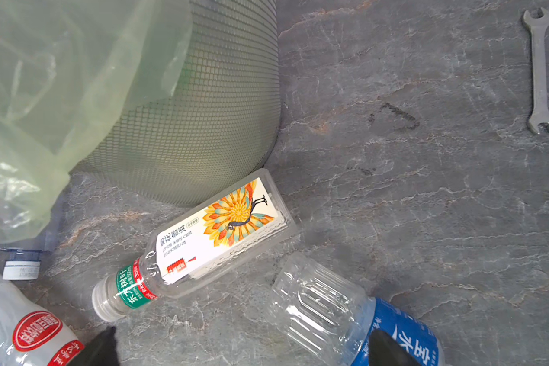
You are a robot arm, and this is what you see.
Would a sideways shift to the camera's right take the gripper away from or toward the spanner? toward
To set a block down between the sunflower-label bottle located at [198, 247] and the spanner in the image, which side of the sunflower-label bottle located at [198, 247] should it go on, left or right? right
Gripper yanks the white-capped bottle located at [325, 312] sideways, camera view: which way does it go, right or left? left
